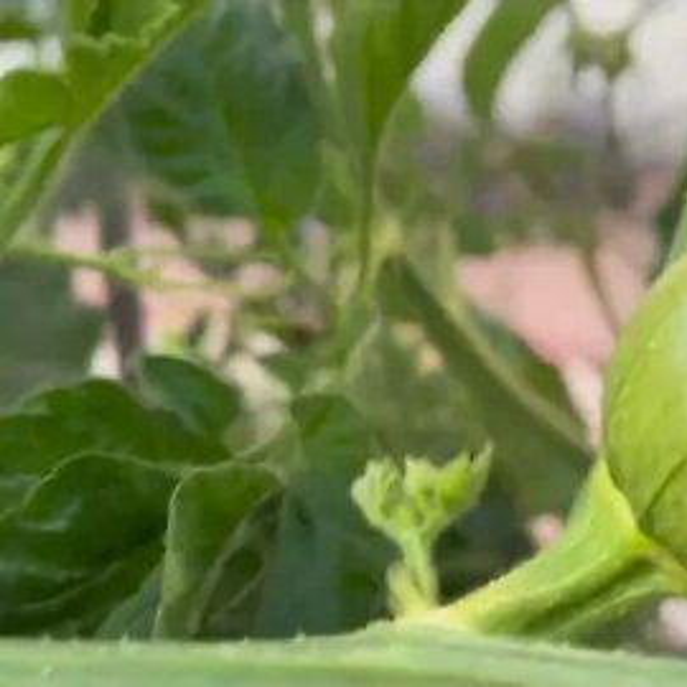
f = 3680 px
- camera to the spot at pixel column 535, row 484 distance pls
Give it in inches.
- Approximately 27 inches.
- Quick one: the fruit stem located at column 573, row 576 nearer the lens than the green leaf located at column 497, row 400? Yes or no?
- yes
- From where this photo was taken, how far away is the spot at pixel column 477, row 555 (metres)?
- 0.66 metres.
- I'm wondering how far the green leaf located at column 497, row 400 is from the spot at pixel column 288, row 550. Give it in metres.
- 0.13 metres or so.
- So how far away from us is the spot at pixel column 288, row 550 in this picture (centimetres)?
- 54 centimetres or so.
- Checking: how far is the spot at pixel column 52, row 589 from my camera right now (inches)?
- About 20 inches from the camera.
